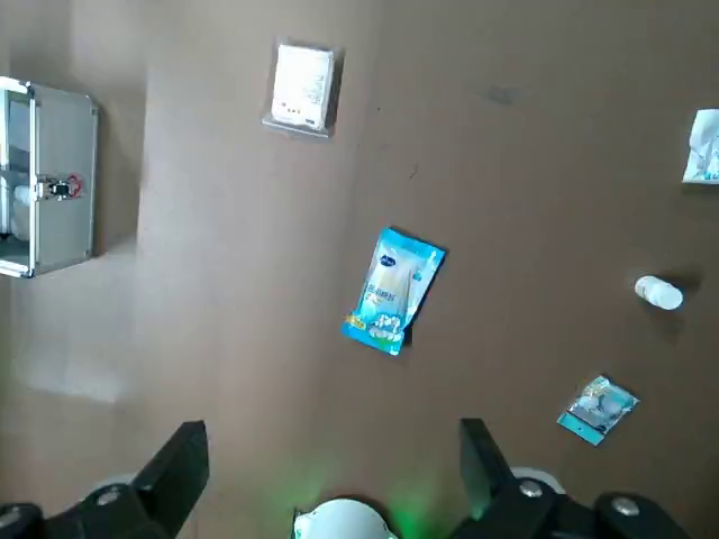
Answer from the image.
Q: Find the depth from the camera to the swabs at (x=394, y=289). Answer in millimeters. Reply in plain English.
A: From the lens, the swabs at (x=394, y=289) is about 636 millimeters away.
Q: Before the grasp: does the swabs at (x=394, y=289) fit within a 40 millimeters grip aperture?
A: No.
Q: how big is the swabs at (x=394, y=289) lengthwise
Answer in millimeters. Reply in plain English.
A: Tip to tip, the swabs at (x=394, y=289) measures about 177 millimeters.
